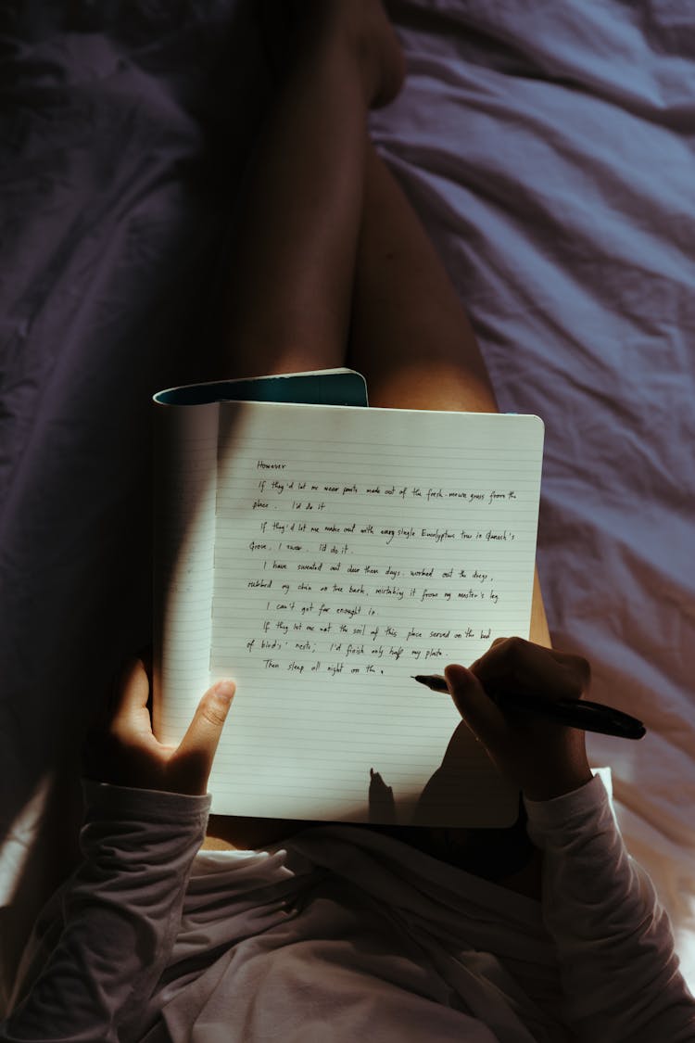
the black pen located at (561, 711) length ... 12cm
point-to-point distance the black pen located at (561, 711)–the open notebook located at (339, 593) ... 15cm
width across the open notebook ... 22cm
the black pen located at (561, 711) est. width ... 1cm
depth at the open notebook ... 75cm
